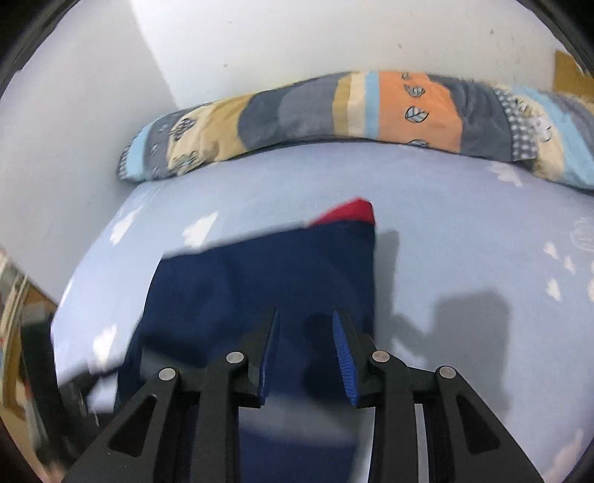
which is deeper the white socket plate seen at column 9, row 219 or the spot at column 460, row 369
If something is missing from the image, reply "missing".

missing

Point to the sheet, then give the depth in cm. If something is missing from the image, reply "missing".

column 463, row 222, 24.3 cm

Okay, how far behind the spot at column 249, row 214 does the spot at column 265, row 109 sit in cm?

6.4 cm.

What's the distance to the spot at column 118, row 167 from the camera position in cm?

60.8 cm.

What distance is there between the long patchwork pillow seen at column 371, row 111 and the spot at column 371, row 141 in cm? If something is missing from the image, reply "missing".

7.5 cm.

